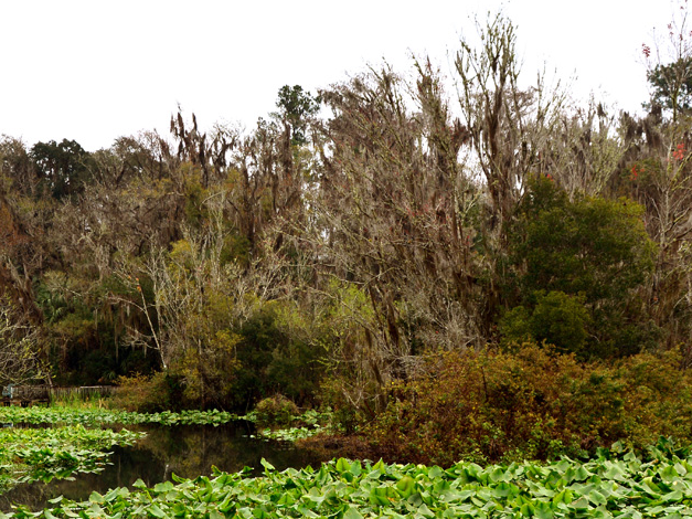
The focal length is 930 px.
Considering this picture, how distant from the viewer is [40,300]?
34.0m

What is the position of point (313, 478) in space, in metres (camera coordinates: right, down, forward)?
(-0.36, 2.42, 10.22)

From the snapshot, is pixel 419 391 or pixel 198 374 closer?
pixel 419 391

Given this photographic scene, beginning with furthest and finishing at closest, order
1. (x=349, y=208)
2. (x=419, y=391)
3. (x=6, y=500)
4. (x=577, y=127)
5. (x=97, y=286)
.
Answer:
1. (x=97, y=286)
2. (x=577, y=127)
3. (x=349, y=208)
4. (x=419, y=391)
5. (x=6, y=500)

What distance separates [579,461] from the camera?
39.8 ft

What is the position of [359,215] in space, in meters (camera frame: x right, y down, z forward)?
(0.21, -0.75, 16.42)

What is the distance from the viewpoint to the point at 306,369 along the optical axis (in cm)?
2432

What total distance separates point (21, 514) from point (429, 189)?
30.5ft

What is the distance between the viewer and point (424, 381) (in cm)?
1390

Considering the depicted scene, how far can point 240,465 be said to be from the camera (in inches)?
587

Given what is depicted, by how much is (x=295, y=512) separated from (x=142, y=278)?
2380 centimetres

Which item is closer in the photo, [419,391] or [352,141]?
[419,391]

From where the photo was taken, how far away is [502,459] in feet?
39.7

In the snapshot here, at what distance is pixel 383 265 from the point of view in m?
16.4

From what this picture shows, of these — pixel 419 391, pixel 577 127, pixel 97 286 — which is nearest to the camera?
pixel 419 391

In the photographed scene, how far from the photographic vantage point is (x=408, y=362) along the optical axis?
50.8 feet

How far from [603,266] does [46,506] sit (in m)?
9.53

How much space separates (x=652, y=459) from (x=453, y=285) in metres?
5.00

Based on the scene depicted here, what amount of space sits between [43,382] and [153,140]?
14.1 m

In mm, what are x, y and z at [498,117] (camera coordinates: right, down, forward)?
(2522, -2375, 16274)

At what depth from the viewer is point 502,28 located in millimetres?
16377

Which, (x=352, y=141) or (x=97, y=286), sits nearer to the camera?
(x=352, y=141)

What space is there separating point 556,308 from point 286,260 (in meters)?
15.2
